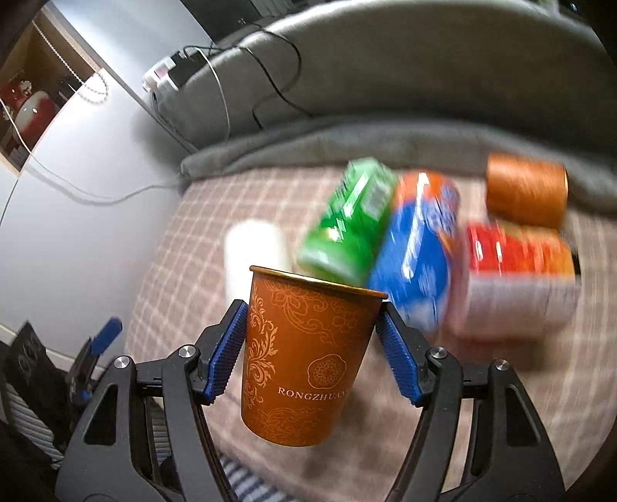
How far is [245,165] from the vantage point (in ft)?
1.30

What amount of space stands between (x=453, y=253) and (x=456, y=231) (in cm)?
2.0

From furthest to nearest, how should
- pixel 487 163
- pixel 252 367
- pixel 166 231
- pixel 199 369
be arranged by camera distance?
pixel 166 231 > pixel 487 163 > pixel 252 367 > pixel 199 369

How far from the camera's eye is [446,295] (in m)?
0.14

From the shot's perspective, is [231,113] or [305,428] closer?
[305,428]

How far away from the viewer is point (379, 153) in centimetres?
26.3

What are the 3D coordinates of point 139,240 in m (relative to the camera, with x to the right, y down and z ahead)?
(-0.405, -0.009, 0.460)

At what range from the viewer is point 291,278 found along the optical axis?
3.38 inches

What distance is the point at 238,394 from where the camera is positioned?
0.22m

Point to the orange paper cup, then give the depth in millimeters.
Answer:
(305, 359), 84 millimeters

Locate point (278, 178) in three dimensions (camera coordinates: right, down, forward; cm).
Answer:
(-4.8, -10.2, 35.7)

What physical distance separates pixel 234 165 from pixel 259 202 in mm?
115

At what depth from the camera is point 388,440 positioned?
0.474 ft

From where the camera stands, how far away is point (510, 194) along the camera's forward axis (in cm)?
15.2

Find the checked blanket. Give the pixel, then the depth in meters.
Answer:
[170,270], 0.385 meters

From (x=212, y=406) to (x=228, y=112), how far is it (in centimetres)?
44.8

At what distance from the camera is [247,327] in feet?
0.34

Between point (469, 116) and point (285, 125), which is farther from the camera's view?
point (285, 125)

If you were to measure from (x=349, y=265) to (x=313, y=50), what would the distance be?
0.24 meters
